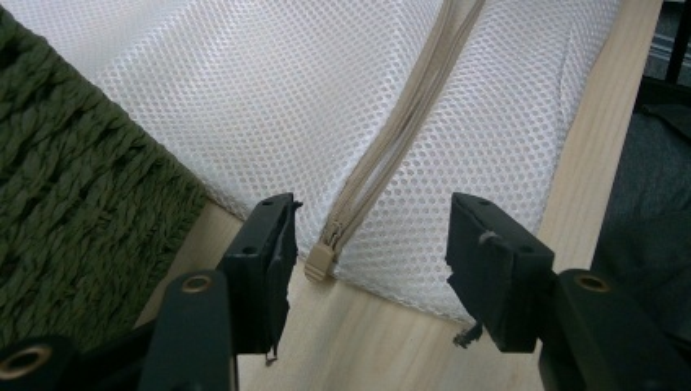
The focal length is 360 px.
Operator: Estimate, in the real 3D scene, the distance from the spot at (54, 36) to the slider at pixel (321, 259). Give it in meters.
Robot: 0.224 m.
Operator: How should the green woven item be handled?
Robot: Gently, without snagging the weave.
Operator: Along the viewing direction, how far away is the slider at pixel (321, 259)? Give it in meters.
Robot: 0.158 m.
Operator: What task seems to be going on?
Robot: The gripper seems to be about to open or close a zip.
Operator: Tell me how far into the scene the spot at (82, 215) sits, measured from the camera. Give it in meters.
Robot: 0.110 m.
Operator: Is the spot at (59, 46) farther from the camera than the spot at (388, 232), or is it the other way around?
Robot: The spot at (59, 46).
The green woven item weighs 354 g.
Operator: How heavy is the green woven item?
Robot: 354 g
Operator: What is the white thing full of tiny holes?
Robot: It is a mesh bag with a zip.
